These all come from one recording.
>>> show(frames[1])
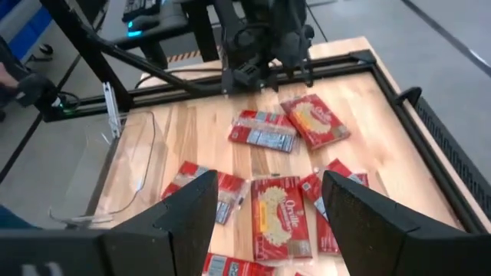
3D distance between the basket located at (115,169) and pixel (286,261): 468 millimeters
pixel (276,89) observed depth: 703 millimeters
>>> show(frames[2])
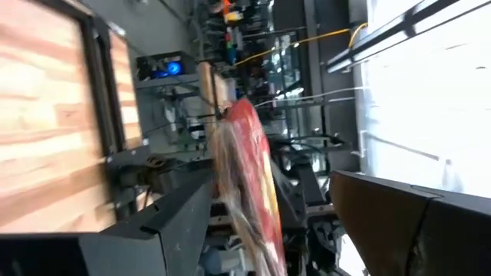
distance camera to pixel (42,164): 415 millimeters
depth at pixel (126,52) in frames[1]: 631 millimeters
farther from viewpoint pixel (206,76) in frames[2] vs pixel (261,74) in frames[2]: Pixel (261,74) in frames[2]
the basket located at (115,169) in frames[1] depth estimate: 623 millimeters
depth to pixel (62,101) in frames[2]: 466 millimeters
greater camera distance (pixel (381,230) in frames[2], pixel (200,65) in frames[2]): Pixel (200,65) in frames[2]
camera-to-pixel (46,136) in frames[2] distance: 426 millimeters
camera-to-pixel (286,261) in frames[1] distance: 428 millimeters
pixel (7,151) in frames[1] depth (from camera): 2035 millimeters
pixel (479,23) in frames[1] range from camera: 2131 millimeters
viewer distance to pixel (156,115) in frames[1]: 721 millimeters
